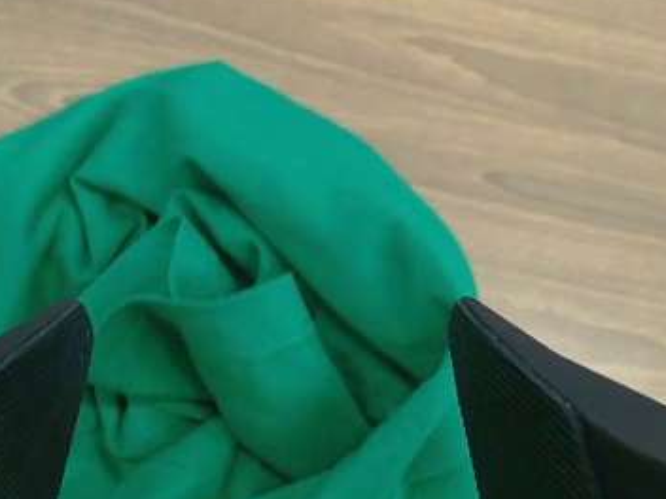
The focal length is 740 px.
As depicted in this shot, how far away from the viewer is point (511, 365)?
10.9cm

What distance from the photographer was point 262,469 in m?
0.270

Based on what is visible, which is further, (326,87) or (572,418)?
(326,87)

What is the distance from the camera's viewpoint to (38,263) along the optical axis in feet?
0.952

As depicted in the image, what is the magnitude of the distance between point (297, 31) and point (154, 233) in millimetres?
165

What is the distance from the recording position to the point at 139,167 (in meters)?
0.294

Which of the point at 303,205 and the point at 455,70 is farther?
the point at 455,70

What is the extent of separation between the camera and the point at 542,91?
1.382 feet

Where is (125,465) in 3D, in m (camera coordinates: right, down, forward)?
(-0.078, 0.081, 0.276)

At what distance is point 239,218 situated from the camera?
271mm

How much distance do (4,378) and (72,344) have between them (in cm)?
3.2

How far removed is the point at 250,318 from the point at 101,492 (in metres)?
0.103

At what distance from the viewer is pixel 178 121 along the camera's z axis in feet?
0.911

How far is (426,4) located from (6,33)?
224mm

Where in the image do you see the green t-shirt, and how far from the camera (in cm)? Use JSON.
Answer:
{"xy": [233, 233], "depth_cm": 26.8}

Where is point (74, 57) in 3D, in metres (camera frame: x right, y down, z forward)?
(-0.124, -0.092, 0.347)

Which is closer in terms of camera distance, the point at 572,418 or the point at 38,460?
the point at 572,418

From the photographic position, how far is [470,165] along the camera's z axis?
1.287 feet
